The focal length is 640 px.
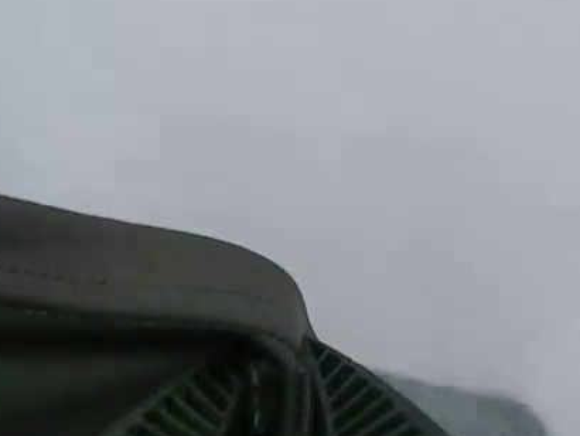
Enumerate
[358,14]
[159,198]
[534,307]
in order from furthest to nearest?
1. [534,307]
2. [159,198]
3. [358,14]

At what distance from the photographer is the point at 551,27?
46.4cm

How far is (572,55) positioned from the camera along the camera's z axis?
0.476 metres

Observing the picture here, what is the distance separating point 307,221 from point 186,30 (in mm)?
185

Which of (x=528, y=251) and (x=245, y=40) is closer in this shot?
(x=245, y=40)

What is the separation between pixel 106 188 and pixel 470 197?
0.303 m

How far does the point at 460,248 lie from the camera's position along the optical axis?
1.887ft

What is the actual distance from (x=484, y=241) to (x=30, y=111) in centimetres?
39.0

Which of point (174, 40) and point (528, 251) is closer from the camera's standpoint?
point (174, 40)

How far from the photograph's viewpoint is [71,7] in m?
0.441

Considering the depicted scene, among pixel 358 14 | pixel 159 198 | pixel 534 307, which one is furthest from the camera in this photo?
pixel 534 307

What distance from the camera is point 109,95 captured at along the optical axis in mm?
476

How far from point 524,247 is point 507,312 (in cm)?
8.2

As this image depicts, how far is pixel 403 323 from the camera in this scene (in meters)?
0.622

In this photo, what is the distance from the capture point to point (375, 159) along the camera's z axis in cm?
51.9

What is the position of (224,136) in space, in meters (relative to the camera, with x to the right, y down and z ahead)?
(-0.051, -0.063, 0.500)

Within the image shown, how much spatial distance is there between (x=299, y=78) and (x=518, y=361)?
39.9 cm

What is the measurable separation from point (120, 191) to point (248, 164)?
0.104 m

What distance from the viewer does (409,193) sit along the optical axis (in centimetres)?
53.9

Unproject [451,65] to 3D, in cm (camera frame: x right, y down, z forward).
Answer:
(12.3, -11.5, 47.9)

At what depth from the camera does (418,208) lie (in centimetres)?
54.9

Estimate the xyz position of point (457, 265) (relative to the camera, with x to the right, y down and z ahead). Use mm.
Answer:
(157, 44, 587)

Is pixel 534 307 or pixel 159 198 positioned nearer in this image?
pixel 159 198
